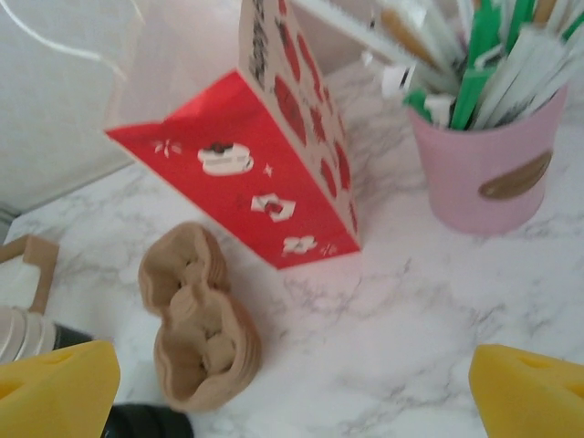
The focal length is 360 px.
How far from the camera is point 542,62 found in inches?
6.99

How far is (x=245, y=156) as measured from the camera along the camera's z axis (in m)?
0.262

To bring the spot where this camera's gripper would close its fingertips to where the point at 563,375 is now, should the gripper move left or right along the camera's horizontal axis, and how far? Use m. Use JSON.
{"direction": "right", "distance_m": 0.054}

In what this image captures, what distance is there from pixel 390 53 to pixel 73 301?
0.605 metres

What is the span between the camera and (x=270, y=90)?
9.16 inches

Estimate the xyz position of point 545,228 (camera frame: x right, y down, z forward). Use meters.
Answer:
(0.236, 0.006, 0.331)

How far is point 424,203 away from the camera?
0.397m

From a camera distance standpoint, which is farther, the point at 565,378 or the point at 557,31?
the point at 557,31

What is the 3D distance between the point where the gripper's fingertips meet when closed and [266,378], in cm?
31.9

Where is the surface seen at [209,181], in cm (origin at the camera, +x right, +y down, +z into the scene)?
(-6.5, -3.2, 28.6)

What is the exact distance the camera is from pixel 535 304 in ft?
1.008

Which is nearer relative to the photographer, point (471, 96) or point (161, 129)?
point (471, 96)

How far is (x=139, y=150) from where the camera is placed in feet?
0.819

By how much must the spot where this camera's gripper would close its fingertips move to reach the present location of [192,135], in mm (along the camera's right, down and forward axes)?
(-66, -94, 146)

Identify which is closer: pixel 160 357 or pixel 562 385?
pixel 562 385

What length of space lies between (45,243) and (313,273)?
1.791ft

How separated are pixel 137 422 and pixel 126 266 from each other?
290 mm

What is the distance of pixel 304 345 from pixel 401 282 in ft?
0.401

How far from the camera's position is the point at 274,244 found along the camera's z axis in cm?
37.5

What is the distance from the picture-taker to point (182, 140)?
0.796 ft

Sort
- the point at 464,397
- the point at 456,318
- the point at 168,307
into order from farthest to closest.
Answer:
the point at 168,307 → the point at 456,318 → the point at 464,397

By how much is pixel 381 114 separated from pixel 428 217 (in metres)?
0.173

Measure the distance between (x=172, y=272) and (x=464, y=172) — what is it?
36.1cm

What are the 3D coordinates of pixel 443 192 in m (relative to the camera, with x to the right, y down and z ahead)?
(0.136, -0.026, 0.322)

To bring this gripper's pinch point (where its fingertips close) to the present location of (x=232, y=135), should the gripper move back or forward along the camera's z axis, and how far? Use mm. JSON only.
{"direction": "forward", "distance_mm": 149}

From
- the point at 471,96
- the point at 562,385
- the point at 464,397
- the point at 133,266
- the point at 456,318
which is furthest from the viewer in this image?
the point at 133,266

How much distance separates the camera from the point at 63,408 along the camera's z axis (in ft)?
0.242
